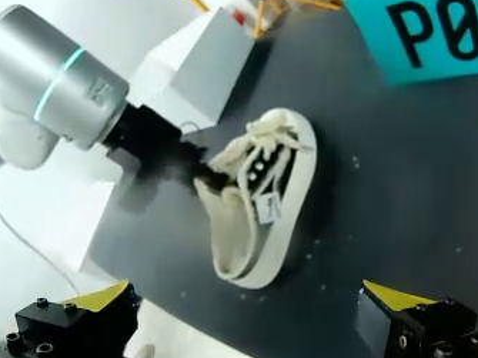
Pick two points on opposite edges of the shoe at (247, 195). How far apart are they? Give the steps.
True size ≈ 23.4 cm
Edge pixels: (220, 278), (277, 109)
Size in the image = √((277 − 220)² + (278 − 109)²) = 178 px
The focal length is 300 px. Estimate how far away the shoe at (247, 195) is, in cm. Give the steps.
Depth = focal length × true size ÷ size in the image = 300 × 23.4 ÷ 178 = 39.4 cm
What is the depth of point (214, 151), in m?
0.596
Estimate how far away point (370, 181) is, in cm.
33.9
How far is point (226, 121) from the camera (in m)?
0.622
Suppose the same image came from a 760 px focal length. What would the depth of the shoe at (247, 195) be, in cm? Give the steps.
Depth = focal length × true size ÷ size in the image = 760 × 23.4 ÷ 178 = 99.9 cm
